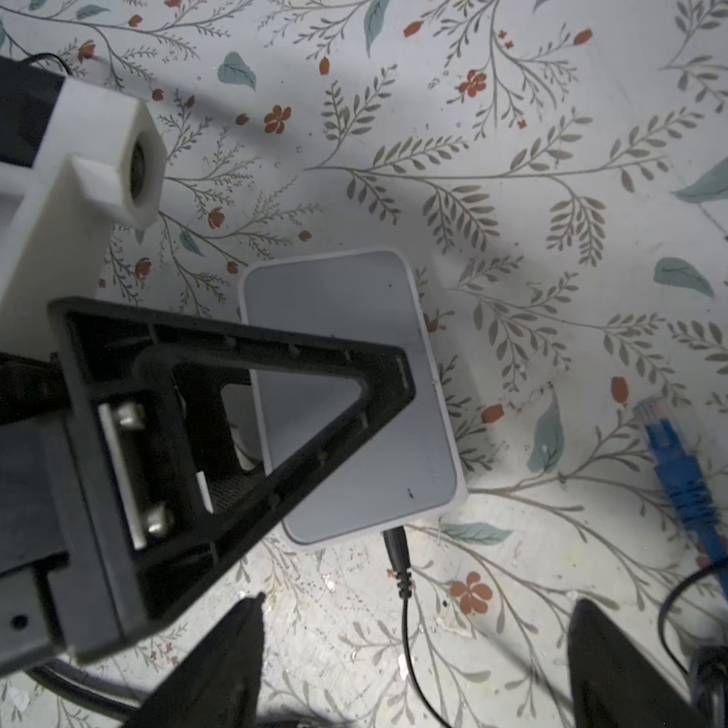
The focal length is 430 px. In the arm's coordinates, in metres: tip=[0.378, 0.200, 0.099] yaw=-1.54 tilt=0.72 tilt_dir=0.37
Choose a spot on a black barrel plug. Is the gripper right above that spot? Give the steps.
Black barrel plug: pixel (397, 554)
Going straight down, the gripper lands at: (469, 550)
Gap right in the image ≈ -0.028 m
Gap up in the image ≈ -0.001 m
Image right, in the arm's axes = (cos(yaw), sin(yaw)) = (cos(-1.54), sin(-1.54)) = (0.031, -1.000)
Image up, in the arm's axes = (-sin(yaw), cos(yaw)) = (1.000, 0.031)
Move = gap right × image right + gap up × image up = -0.028 × (0.031, -1.000) + (-0.001) × (1.000, 0.031) = (-0.002, 0.028) m
Goal = tip + move = (0.378, 0.200) + (-0.002, 0.028) = (0.376, 0.228) m
Distance to move = √((-0.002)² + 0.028²) = 0.028 m
Lined up (within 0.02 m)? 0.028 ≥ 0.02, so no
